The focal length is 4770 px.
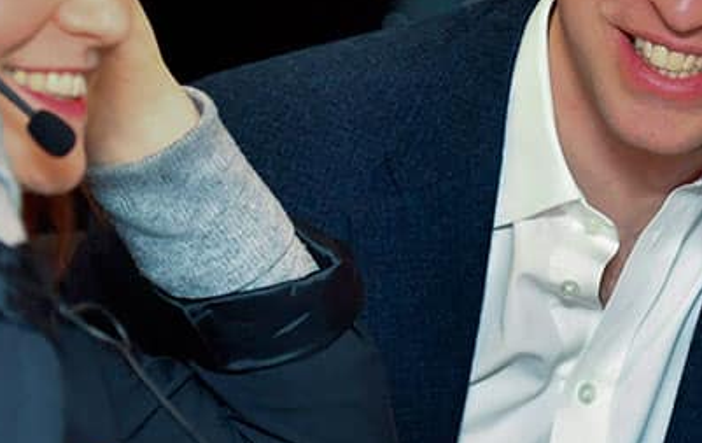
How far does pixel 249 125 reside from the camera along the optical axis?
10.8 feet

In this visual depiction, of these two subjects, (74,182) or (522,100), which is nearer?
(74,182)

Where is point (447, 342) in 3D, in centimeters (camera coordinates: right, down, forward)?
(7, 8, 328)

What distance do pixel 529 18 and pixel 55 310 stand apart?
1173 millimetres

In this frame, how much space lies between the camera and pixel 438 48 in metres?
3.45

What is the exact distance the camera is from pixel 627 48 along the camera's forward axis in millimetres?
3271

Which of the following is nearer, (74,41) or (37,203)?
(74,41)

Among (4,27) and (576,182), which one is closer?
(4,27)

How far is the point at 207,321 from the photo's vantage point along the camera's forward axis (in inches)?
108

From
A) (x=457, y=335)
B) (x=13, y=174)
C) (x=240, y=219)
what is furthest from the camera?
(x=457, y=335)

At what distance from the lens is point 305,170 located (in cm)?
328

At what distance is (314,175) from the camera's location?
3.28 metres

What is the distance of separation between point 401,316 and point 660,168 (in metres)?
0.24

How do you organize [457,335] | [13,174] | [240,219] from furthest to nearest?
[457,335] → [240,219] → [13,174]

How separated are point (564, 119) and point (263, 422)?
2.18 ft

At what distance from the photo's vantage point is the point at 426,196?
331cm

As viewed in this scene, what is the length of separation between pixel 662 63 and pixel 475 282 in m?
0.20

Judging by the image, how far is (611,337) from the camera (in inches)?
132

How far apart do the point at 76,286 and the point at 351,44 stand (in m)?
0.46

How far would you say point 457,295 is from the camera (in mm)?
3291

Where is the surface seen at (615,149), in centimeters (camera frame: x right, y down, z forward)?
(19, -5, 340)

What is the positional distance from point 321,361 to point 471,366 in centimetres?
54

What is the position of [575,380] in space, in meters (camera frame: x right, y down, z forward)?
(0.16, 0.11, 3.35)
